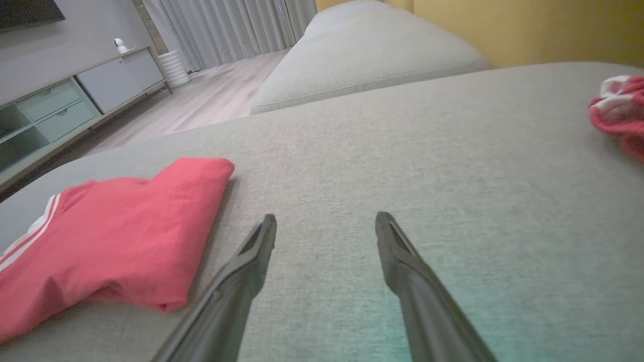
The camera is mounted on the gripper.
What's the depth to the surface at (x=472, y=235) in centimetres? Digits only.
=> 14.2
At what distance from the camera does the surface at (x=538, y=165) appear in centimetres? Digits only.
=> 16.9
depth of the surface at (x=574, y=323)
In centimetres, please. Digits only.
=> 10.4
